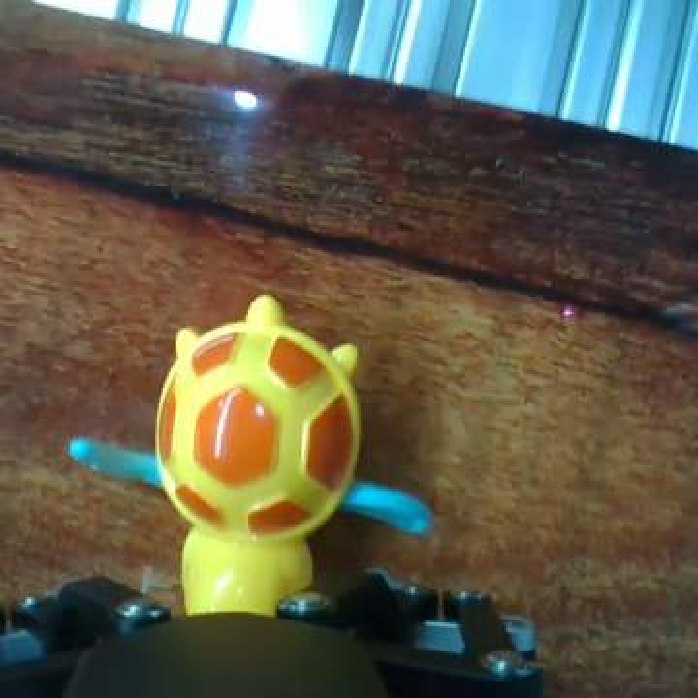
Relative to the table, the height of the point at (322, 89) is 0.0 centimeters.
